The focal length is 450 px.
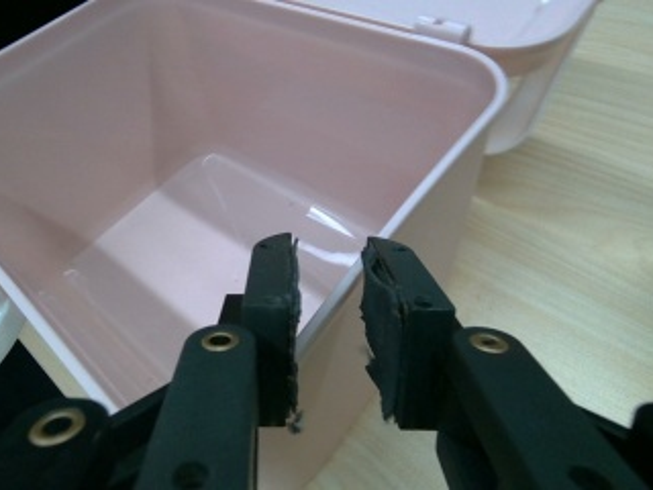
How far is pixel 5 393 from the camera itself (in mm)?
310

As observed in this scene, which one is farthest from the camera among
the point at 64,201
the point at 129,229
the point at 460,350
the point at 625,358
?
the point at 129,229

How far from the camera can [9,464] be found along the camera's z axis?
0.158 ft

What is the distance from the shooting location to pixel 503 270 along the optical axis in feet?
0.833

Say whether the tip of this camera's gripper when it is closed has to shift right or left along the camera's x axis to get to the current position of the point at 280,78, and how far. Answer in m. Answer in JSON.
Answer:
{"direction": "left", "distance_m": 0.024}

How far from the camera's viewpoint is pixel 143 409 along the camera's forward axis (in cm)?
6.4

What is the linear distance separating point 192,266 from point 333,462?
0.141 metres

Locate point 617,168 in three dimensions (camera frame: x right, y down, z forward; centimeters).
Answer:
(18.1, -4.8, 29.1)

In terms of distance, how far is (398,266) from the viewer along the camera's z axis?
8.6cm

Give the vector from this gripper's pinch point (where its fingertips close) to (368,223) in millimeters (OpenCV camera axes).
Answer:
(25, -20, 162)

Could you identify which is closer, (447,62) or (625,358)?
(447,62)

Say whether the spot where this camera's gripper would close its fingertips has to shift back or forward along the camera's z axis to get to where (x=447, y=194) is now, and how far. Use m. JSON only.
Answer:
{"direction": "forward", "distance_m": 0.025}

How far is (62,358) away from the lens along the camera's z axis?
0.086 m

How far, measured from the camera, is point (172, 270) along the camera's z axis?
27.2cm

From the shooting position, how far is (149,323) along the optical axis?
25.1 centimetres

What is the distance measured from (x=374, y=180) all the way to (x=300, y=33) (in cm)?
8.2

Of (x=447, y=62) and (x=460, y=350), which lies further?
(x=447, y=62)

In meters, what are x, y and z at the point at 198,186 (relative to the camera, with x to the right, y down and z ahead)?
(-0.092, -0.042, 0.314)

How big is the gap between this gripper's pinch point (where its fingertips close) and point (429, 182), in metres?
0.033

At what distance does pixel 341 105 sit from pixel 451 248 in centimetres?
8.5

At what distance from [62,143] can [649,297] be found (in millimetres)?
326

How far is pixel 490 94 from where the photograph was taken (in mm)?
152

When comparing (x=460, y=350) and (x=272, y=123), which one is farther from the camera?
(x=272, y=123)

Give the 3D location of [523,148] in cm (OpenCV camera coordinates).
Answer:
(13.2, -6.5, 30.8)

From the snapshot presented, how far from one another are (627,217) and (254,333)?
27.0 centimetres

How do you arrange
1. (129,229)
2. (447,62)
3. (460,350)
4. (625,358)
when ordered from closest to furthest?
(460,350) → (447,62) → (625,358) → (129,229)

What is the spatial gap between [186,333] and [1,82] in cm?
15.9
